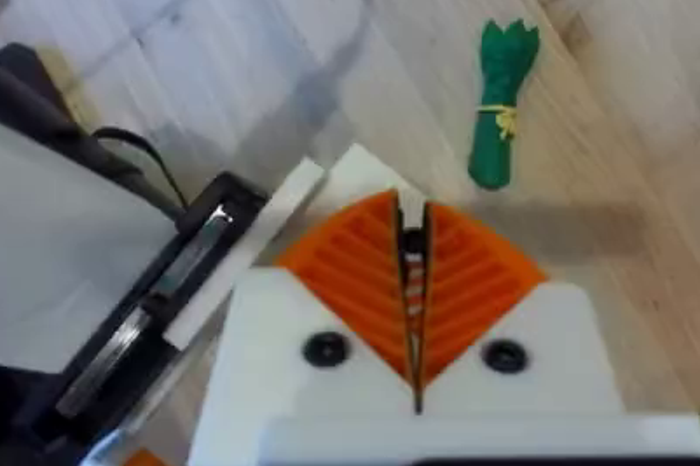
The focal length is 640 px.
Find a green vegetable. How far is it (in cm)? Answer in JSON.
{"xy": [501, 102], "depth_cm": 37.2}
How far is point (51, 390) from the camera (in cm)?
19.5
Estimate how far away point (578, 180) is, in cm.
38.9
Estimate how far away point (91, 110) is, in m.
0.404
